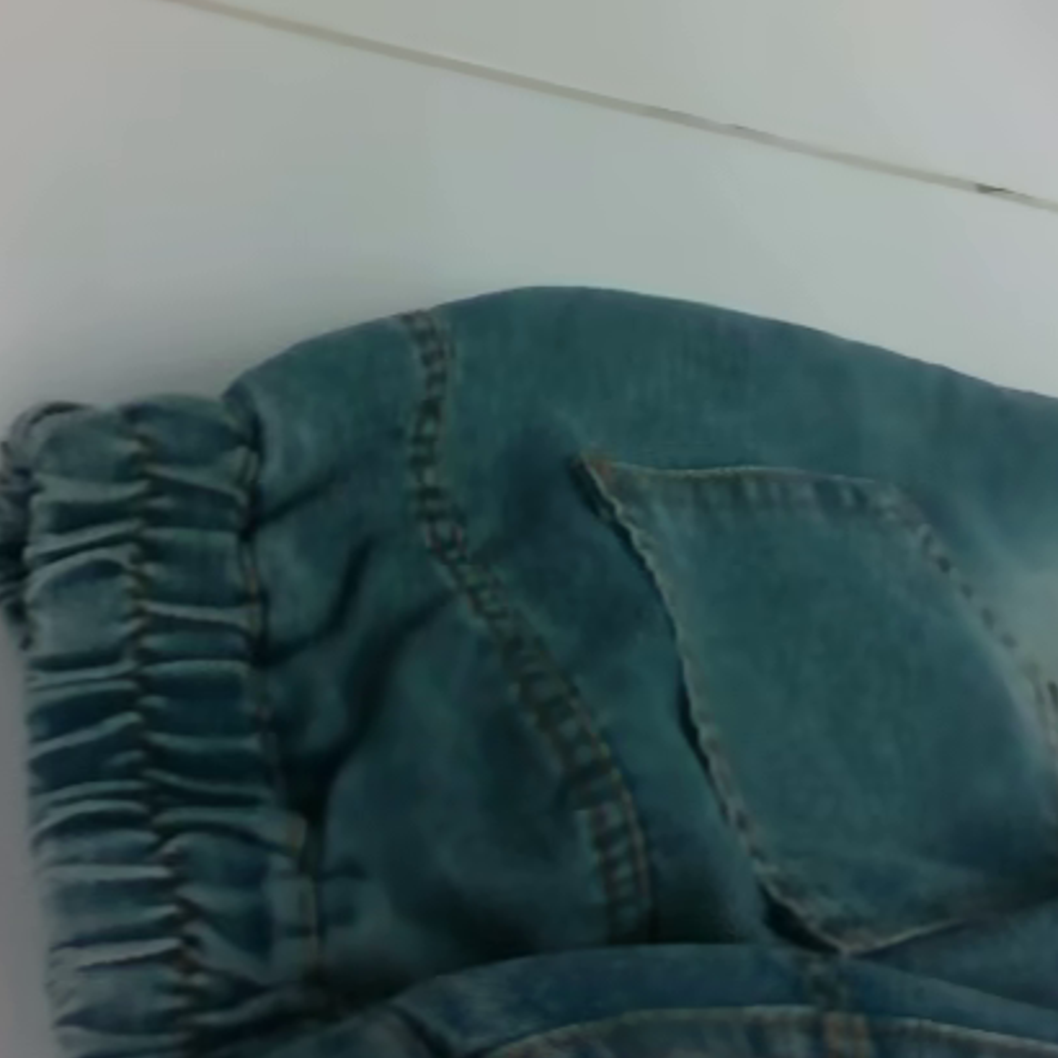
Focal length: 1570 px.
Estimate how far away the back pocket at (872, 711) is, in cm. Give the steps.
Actual span ≈ 11.0 cm
Opposite edges: (774, 471), (959, 922)
Span in pixels = √((959 - 774)² + (922 - 471)²) = 487 px
Depth = focal length · actual span / span in pixels = 1570 · 11.0 / 487 = 35.5 cm
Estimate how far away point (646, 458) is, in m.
0.347
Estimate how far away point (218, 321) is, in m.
0.315
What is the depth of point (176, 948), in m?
0.240
